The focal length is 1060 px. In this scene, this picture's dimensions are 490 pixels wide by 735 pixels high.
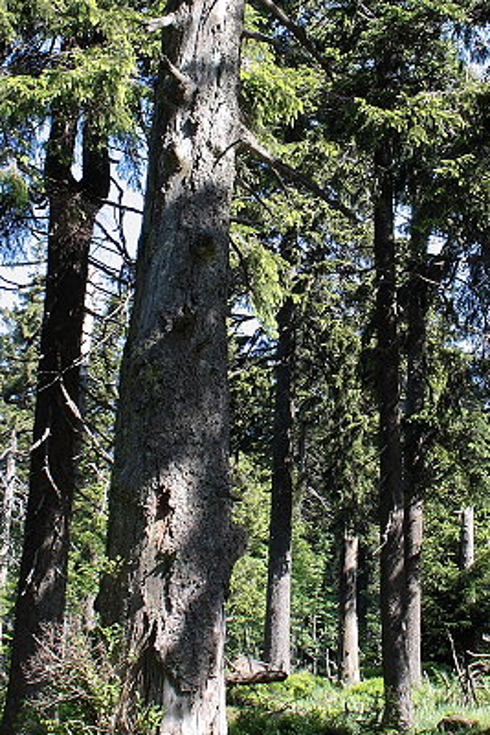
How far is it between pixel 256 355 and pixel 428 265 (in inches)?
333

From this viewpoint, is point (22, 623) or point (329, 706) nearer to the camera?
point (22, 623)

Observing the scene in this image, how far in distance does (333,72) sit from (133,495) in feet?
30.0

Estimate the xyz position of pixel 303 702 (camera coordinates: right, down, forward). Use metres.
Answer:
(0.93, 5.03, 16.79)

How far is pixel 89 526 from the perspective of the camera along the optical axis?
77.2ft

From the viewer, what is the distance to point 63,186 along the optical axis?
39.4ft

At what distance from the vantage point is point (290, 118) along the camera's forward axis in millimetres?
12332

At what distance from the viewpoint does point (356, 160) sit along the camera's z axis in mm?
14207

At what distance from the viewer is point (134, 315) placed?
5524 millimetres

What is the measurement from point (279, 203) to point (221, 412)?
749 cm

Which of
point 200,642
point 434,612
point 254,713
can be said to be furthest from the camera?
point 434,612

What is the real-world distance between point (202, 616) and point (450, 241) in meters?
9.32

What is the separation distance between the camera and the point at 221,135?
568 cm

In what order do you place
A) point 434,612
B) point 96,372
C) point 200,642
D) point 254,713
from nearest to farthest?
point 200,642 < point 254,713 < point 96,372 < point 434,612

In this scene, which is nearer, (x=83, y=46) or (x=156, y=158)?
(x=156, y=158)

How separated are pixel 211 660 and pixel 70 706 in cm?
65

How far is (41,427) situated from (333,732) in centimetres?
429

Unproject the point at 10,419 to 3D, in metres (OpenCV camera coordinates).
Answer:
(-6.34, 1.33, 29.82)

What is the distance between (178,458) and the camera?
519 cm

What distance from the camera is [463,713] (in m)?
15.2

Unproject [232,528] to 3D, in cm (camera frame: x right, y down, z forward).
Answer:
(-5, 78, 538)

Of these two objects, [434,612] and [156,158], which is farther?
[434,612]

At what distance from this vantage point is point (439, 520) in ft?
93.1
